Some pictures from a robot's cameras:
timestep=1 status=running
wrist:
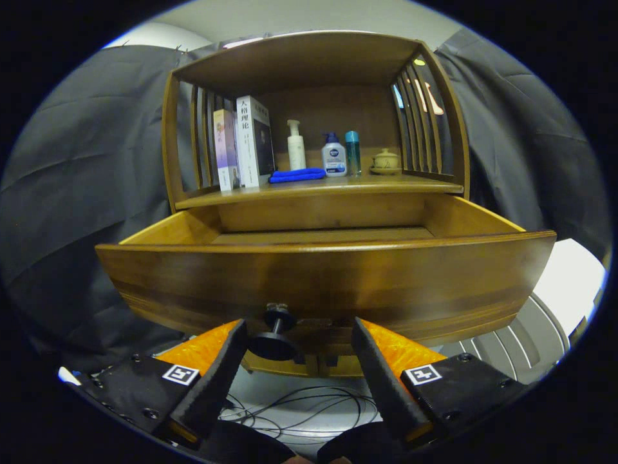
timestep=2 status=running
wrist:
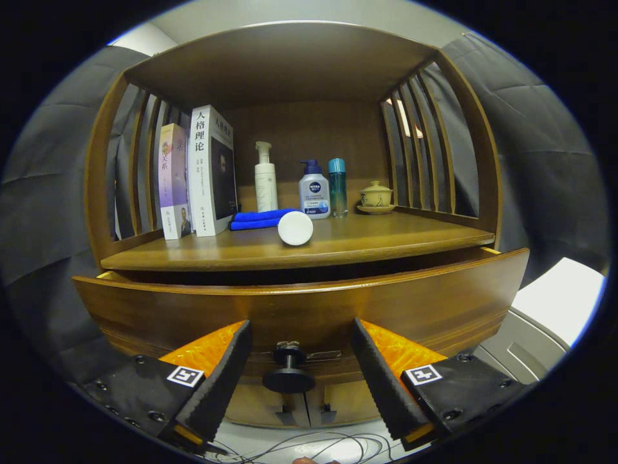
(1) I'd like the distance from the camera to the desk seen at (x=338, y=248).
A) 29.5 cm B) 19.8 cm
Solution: B) 19.8 cm
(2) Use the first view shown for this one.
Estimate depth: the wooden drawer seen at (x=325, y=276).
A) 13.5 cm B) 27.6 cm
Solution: A) 13.5 cm
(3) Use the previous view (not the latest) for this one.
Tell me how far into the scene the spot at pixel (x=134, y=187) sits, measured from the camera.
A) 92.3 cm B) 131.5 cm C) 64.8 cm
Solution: C) 64.8 cm
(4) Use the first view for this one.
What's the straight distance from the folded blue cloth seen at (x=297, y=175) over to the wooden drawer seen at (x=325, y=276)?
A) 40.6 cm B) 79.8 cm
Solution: A) 40.6 cm
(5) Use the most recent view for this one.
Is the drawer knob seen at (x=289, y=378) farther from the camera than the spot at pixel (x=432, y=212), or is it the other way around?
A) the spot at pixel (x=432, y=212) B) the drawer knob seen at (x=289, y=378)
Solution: A) the spot at pixel (x=432, y=212)
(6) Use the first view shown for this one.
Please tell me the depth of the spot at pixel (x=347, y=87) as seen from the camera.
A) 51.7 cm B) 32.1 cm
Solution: A) 51.7 cm
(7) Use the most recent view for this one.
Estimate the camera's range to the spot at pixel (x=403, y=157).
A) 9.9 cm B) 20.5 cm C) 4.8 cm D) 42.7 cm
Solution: D) 42.7 cm
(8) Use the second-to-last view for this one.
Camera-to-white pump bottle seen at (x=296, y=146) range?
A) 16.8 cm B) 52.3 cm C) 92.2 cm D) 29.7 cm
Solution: B) 52.3 cm
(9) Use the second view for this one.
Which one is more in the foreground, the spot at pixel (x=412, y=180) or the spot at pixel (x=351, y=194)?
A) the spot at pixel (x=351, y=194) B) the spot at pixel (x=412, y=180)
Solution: B) the spot at pixel (x=412, y=180)
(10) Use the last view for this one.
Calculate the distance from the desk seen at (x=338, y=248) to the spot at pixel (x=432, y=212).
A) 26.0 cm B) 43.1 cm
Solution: A) 26.0 cm
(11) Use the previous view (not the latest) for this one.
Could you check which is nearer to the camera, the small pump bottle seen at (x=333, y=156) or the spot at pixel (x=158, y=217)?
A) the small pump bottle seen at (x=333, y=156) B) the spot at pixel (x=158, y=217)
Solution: A) the small pump bottle seen at (x=333, y=156)
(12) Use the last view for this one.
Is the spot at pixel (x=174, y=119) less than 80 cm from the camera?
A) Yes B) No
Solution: A) Yes
